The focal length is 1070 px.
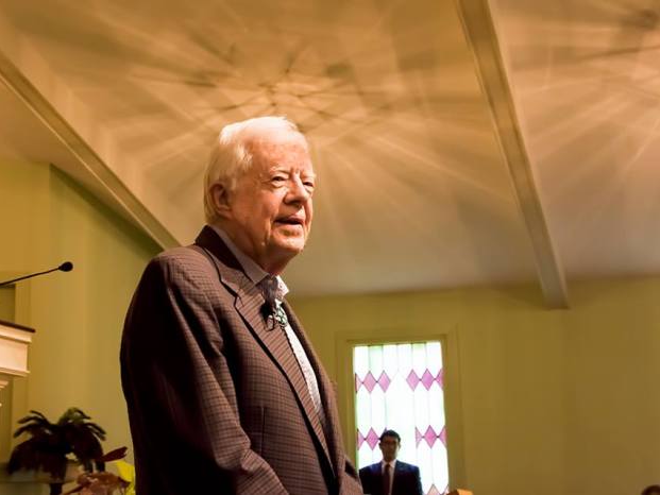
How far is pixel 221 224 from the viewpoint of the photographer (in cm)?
163

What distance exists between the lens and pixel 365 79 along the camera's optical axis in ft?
19.1

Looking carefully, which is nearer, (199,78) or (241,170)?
(241,170)

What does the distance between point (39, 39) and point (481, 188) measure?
323cm

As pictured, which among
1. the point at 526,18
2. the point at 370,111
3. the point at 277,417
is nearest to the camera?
the point at 277,417

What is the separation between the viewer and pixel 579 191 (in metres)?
7.51

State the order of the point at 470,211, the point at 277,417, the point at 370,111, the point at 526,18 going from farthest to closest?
the point at 470,211 → the point at 370,111 → the point at 526,18 → the point at 277,417

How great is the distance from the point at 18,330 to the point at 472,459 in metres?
6.22

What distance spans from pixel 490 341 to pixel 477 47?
531 centimetres

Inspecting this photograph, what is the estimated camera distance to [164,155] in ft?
23.0

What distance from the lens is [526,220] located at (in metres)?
7.44

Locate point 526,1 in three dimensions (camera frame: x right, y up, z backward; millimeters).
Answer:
(899, 1126, -4889)

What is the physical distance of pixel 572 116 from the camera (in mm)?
6191

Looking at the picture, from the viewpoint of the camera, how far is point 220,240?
160cm

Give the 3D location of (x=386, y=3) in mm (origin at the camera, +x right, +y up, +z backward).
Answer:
(263, 1139, -4983)

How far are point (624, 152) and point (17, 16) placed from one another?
377cm

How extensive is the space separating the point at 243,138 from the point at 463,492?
86 cm

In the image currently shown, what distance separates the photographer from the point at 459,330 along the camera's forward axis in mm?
10146

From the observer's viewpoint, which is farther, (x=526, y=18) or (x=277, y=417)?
(x=526, y=18)

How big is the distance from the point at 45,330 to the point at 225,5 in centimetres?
281

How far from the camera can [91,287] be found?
7553mm

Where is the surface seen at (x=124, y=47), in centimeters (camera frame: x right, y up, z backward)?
(-108, 105, -558)

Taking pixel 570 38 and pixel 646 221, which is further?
pixel 646 221
